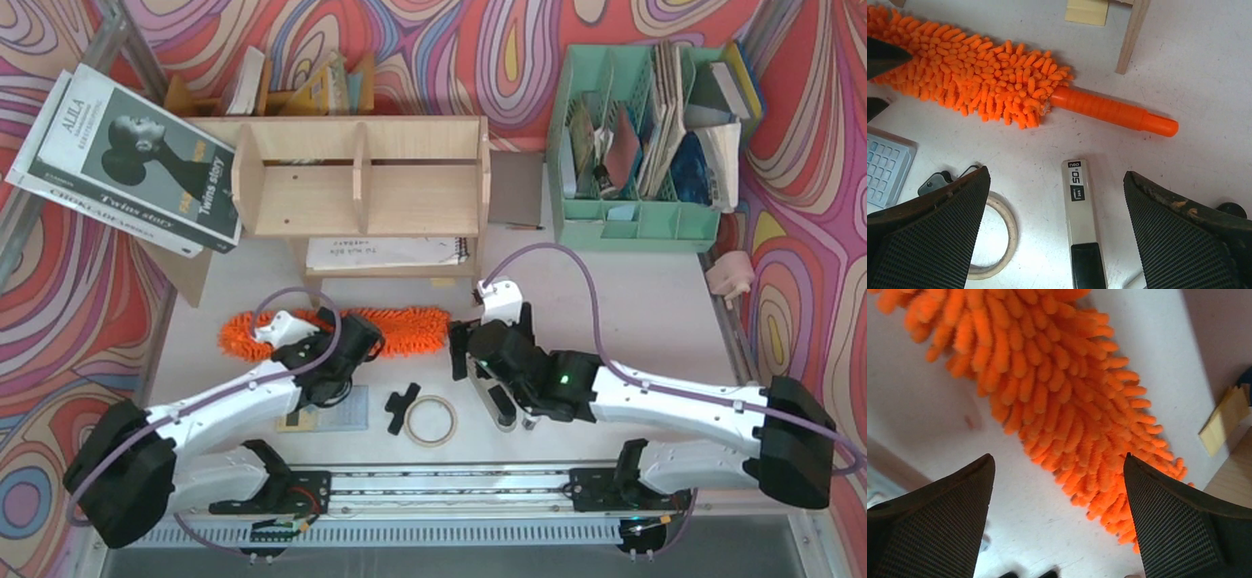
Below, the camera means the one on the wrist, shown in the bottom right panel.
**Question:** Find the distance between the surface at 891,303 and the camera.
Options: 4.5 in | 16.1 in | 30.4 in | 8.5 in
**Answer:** 4.5 in

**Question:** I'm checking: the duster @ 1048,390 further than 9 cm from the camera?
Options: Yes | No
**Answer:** Yes

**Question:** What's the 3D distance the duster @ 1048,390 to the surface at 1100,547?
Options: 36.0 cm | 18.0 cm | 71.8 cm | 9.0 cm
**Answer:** 18.0 cm

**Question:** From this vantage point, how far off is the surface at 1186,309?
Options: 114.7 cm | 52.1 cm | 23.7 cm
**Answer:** 23.7 cm

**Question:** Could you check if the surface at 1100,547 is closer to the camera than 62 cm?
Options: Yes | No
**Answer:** Yes

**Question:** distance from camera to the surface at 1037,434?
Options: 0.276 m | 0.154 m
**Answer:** 0.154 m

